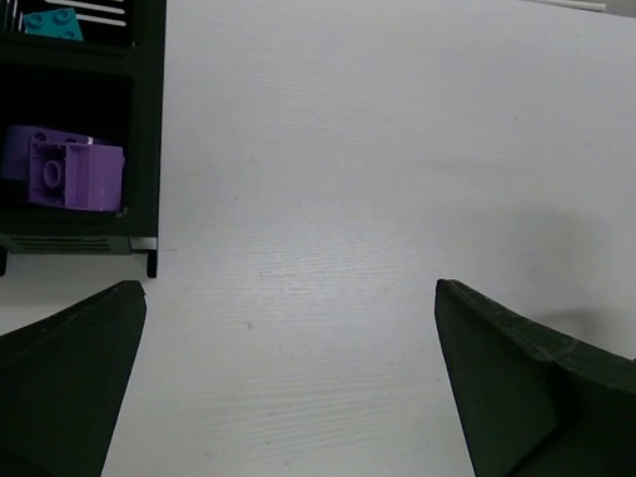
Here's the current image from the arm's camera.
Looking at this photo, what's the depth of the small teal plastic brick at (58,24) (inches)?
~12.2 in
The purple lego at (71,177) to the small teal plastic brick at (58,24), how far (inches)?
~5.6 in
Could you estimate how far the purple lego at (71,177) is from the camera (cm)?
~23.0 cm
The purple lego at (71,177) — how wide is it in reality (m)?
~0.030 m
